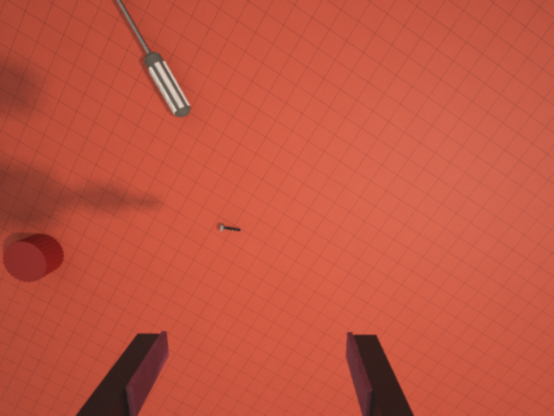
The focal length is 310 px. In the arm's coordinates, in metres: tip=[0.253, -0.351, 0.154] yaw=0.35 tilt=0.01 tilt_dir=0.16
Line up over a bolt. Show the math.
Bolt: at (228, 228)
Where the gripper would land: (271, 215)
Offset right in the picture ≈ -0.038 m
Offset up in the picture ≈ -0.011 m
Picture right, in the arm's axes = (cos(yaw), sin(yaw)) = (cos(0.35), sin(0.35)) = (0.939, 0.343)
Picture up, in the arm's axes = (-sin(yaw), cos(yaw)) = (-0.343, 0.939)
Move = offset right · picture right + offset up · picture up = -0.038 · (0.939, 0.343) + (-0.011) · (-0.343, 0.939) = (-0.032, -0.023) m
Goal = tip + move = (0.253, -0.351) + (-0.032, -0.023) = (0.221, -0.374) m
Distance to move = √((-0.032)² + (-0.023)²) = 0.039 m
Lined up already (within 0.02 m)? 0.039 ≥ 0.02, so no
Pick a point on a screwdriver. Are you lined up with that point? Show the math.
Screwdriver: at (161, 74)
Where the gripper would land: (271, 215)
Offset right in the picture ≈ -0.082 m
Offset up in the picture ≈ 0.118 m
Picture right, in the arm's axes = (cos(yaw), sin(yaw)) = (cos(0.35), sin(0.35)) = (0.939, 0.343)
Picture up, in the arm's axes = (-sin(yaw), cos(yaw)) = (-0.343, 0.939)
Move = offset right · picture right + offset up · picture up = -0.082 · (0.939, 0.343) + 0.118 · (-0.343, 0.939) = (-0.117, 0.083) m
Goal = tip + move = (0.253, -0.351) + (-0.117, 0.083) = (0.136, -0.268) m
Distance to move = √((-0.117)² + 0.083²) = 0.143 m
Lined up (within 0.02 m)? 0.143 ≥ 0.02, so no
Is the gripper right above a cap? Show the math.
Cap: at (33, 257)
Where the gripper would land: (271, 215)
Offset right in the picture ≈ -0.206 m
Offset up in the picture ≈ -0.029 m
Picture right, in the arm's axes = (cos(yaw), sin(yaw)) = (cos(0.35), sin(0.35)) = (0.939, 0.343)
Picture up, in the arm's axes = (-sin(yaw), cos(yaw)) = (-0.343, 0.939)
Move = offset right · picture right + offset up · picture up = -0.206 · (0.939, 0.343) + (-0.029) · (-0.343, 0.939) = (-0.183, -0.098) m
Goal = tip + move = (0.253, -0.351) + (-0.183, -0.098) = (0.070, -0.449) m
Distance to move = √((-0.183)² + (-0.098)²) = 0.208 m
Lined up (within 0.02 m)? 0.208 ≥ 0.02, so no
